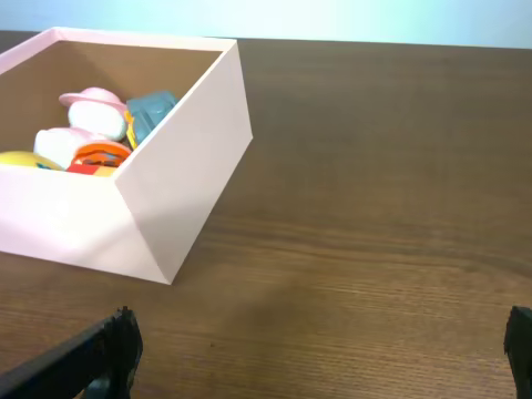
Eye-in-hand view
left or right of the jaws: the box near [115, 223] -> Left
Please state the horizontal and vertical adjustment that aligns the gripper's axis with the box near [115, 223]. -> Left 119 mm; down 31 mm
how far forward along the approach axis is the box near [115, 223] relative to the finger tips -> 115 mm
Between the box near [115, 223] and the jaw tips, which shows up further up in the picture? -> The box near [115, 223]
